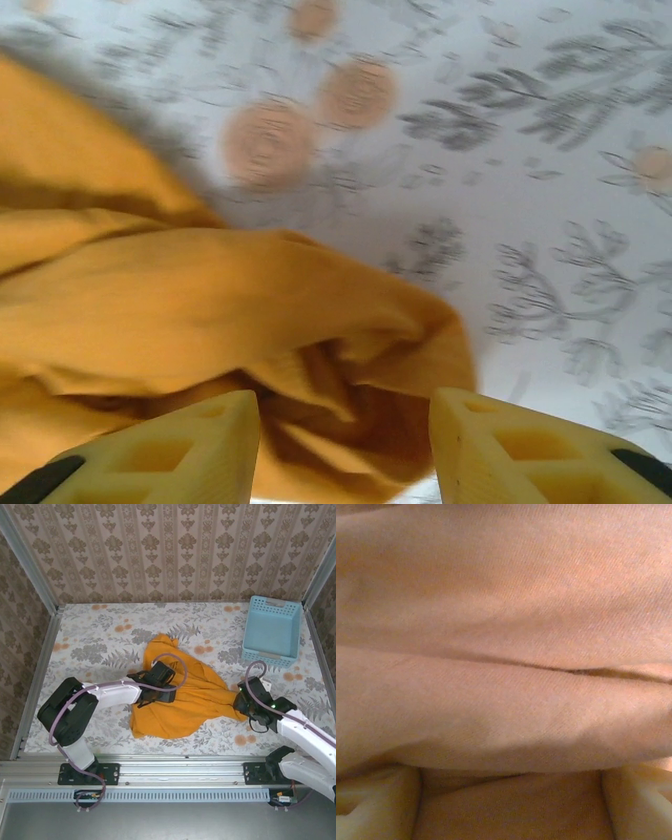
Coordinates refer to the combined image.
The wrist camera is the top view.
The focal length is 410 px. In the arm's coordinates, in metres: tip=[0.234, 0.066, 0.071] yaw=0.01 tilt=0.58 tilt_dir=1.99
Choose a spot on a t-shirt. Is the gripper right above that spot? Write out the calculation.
T-shirt: pixel (347, 357)
Spot straight below the gripper: (373, 373)
Offset right in the picture ≈ -0.009 m
Offset up in the picture ≈ 0.004 m
Picture right, in the arm's axes = (cos(yaw), sin(yaw)) = (cos(0.01), sin(0.01)) = (1.000, 0.010)
Picture up, in the arm's axes = (-sin(yaw), cos(yaw)) = (-0.010, 1.000)
Move = offset right × picture right + offset up × picture up = -0.009 × (1.000, 0.010) + 0.004 × (-0.010, 1.000) = (-0.009, 0.004) m
New position = tip + move = (0.234, 0.066) + (-0.009, 0.004) = (0.225, 0.070) m
Distance to move = √((-0.009)² + 0.004²) = 0.010 m
Lined up (within 0.02 m)? 0.010 < 0.02, so yes
